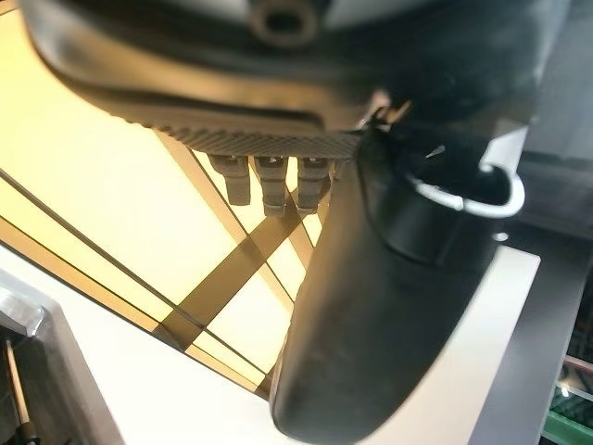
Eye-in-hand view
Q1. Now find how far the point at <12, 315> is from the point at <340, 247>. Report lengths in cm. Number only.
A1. 41.2

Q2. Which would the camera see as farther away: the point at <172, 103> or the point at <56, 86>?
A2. point at <56, 86>

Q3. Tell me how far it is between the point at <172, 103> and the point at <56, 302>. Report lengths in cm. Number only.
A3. 42.3

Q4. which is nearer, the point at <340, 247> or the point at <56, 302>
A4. point at <340, 247>

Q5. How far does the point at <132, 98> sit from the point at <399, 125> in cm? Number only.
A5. 5.7

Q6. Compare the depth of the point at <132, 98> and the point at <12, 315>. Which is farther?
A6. point at <12, 315>

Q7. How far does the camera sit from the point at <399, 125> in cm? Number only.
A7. 5.9

